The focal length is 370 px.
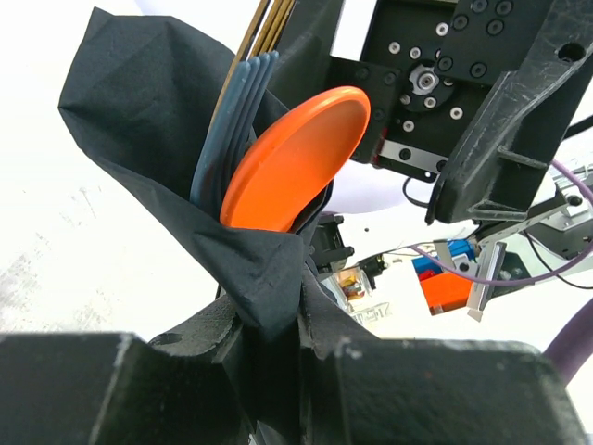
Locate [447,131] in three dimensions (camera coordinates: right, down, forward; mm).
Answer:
(77, -48, 183)

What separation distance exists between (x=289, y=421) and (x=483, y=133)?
10.2 cm

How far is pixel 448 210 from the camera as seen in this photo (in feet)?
0.349

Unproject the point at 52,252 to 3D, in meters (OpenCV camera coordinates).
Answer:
(-0.180, 0.019, 0.267)

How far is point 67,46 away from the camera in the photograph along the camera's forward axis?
36.7cm

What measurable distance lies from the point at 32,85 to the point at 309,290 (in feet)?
1.098

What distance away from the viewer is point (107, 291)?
0.983 ft

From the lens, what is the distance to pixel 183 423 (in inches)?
1.93

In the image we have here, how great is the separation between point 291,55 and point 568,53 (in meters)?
0.104

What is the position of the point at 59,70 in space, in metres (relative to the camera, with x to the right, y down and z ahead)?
(-0.225, -0.149, 0.345)

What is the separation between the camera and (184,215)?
84mm

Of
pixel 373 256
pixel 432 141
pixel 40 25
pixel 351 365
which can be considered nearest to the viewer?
pixel 351 365

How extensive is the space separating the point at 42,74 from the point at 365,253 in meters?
0.406

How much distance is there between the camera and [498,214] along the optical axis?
0.147m

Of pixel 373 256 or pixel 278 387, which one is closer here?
pixel 278 387

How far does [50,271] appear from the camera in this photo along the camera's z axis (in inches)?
10.26

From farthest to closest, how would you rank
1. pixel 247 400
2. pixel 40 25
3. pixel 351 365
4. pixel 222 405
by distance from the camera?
pixel 40 25, pixel 247 400, pixel 222 405, pixel 351 365

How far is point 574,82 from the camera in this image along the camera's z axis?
138 millimetres

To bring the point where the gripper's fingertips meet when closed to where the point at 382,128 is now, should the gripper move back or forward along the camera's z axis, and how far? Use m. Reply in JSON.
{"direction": "forward", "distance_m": 0.035}

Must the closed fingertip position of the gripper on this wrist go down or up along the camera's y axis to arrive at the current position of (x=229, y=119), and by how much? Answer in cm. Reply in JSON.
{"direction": "up", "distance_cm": 4.4}

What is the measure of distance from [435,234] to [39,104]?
0.469 meters

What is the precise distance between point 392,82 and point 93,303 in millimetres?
266

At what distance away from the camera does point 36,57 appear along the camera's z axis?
0.325m

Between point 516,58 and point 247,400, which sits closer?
point 247,400

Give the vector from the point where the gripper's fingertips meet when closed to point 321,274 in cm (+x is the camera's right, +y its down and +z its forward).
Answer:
(4.2, 4.7, 33.9)

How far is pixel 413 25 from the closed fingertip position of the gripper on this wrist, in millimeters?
135
